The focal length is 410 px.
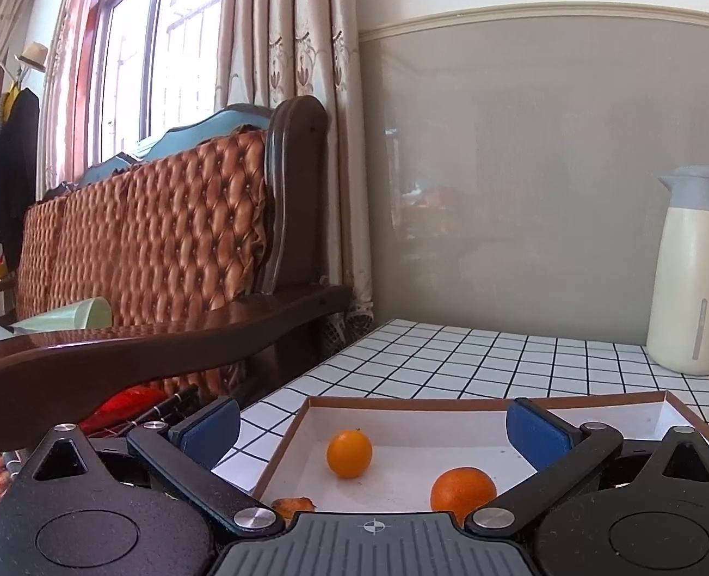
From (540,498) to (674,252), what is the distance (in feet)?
1.68

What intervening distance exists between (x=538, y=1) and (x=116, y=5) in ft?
6.36

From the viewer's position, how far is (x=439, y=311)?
2.338ft

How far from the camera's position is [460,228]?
2.201 ft

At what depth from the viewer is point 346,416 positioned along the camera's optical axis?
0.33m

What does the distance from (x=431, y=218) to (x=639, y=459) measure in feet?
2.12

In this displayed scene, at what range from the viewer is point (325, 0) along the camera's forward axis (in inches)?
25.72

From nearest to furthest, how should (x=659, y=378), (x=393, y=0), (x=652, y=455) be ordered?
1. (x=652, y=455)
2. (x=659, y=378)
3. (x=393, y=0)

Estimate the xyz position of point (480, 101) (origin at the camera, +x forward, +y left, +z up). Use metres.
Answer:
(0.611, -0.208, 0.316)

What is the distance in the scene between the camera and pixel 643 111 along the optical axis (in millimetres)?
474

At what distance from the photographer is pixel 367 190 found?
743 millimetres

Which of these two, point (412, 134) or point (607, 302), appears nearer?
point (607, 302)

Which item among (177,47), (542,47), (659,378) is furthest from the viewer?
(177,47)

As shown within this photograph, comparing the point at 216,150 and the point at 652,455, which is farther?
the point at 216,150

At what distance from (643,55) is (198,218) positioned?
819 millimetres

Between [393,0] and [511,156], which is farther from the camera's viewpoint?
[393,0]

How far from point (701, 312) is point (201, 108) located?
52.69 inches

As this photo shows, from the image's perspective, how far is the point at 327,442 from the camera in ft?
1.07

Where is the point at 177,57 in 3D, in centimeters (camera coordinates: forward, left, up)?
(118.2, 63.6, 81.9)

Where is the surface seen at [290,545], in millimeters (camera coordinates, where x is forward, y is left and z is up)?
(53, 10, -39)

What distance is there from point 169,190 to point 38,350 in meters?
0.56

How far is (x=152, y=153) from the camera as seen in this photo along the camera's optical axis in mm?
872

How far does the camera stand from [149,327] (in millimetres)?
432
